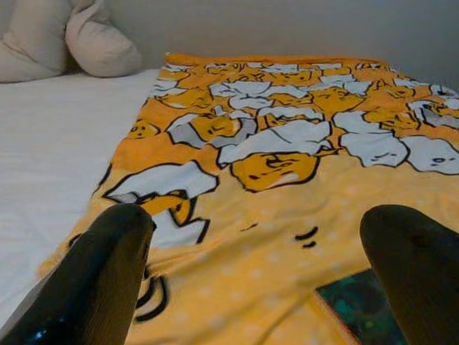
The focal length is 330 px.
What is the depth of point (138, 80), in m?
0.964
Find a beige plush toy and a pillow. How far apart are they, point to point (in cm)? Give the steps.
Beige plush toy: at (45, 28), depth: about 95.1 cm
Pillow: at (103, 52), depth: about 95.2 cm
Difference in the image plane: about 18.3 cm
Depth difference = 95.2 - 95.1 = 0.1 cm
Total distance = sqrt(difference in the image plane^2 + depth difference^2) = sqrt(18.3^2 + 0.1^2) = 18.3 cm
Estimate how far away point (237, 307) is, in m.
0.248
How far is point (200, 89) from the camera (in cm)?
83.0
